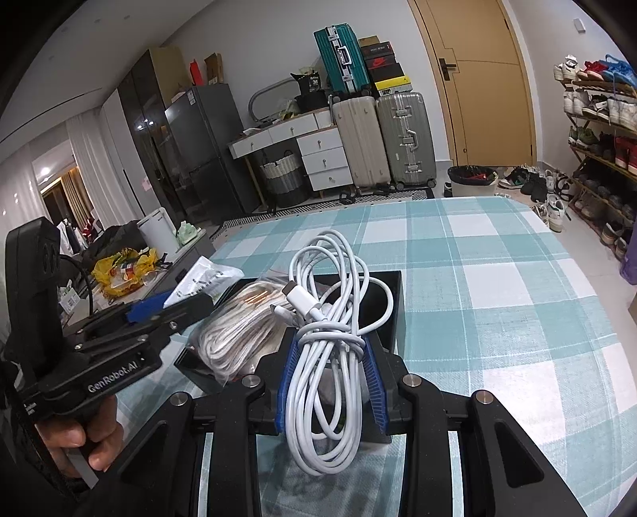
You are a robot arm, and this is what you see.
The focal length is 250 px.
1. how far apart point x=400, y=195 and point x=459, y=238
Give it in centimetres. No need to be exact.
Somewhere around 145 centimetres.
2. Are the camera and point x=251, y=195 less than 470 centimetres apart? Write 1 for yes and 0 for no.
1
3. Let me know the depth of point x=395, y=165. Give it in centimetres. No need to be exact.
Estimated at 163 centimetres.
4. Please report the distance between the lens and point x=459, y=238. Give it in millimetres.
331 millimetres from the camera.
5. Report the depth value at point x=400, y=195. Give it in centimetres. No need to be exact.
Estimated at 165 centimetres.
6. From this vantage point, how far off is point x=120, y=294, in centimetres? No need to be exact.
Depth: 77 centimetres.
